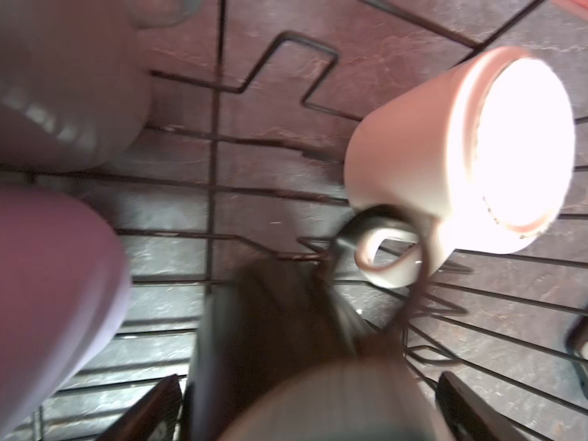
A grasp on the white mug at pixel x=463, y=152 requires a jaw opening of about 7.2 cm.
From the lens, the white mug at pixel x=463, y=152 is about 10.0 cm away.
